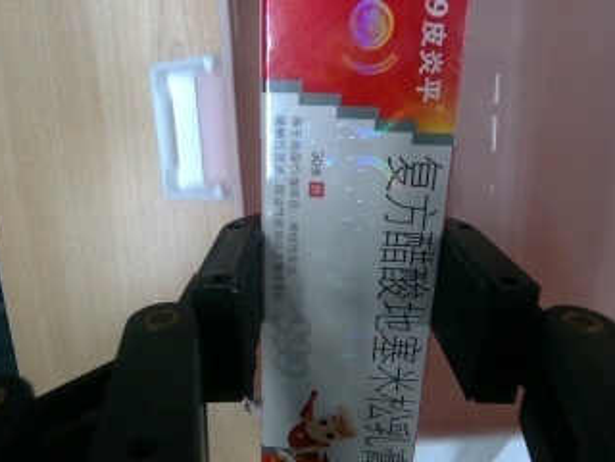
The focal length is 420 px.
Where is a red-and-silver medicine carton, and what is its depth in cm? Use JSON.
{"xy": [364, 56], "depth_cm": 8.2}
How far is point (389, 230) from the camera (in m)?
0.091
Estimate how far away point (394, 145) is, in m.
0.087
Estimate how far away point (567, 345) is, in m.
0.063
